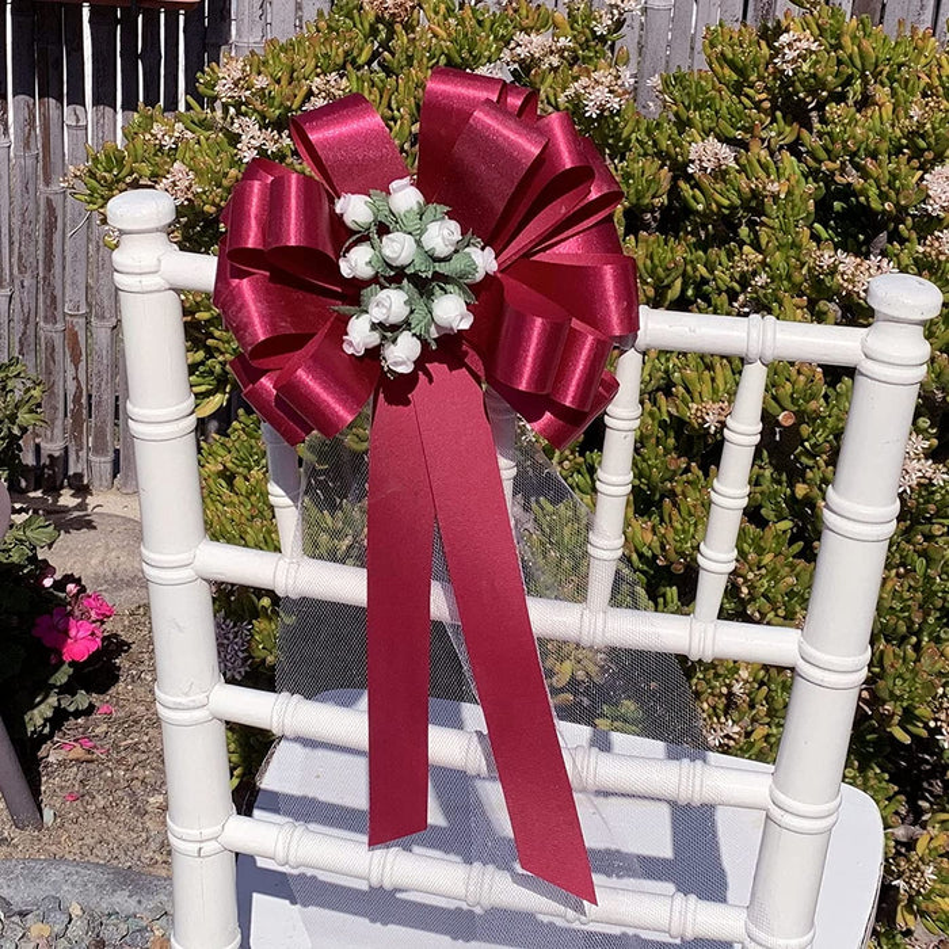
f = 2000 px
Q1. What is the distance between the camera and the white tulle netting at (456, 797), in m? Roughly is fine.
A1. 1.31 meters.

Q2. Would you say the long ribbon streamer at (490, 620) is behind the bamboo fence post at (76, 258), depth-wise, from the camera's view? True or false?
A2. False.

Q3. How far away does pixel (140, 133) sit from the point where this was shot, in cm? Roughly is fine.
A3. 189 centimeters.

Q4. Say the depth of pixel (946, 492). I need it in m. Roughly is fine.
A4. 1.54 meters.

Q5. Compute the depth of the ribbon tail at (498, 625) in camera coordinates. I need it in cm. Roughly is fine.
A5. 106 centimeters.

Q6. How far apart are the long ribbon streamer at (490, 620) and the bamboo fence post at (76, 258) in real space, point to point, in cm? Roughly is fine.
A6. 165 centimeters.

